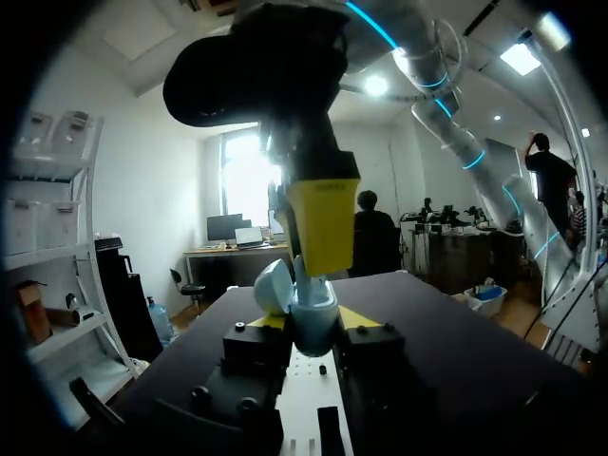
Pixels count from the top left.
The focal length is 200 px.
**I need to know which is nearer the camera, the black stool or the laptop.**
the black stool

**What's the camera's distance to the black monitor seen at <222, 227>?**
255.3cm

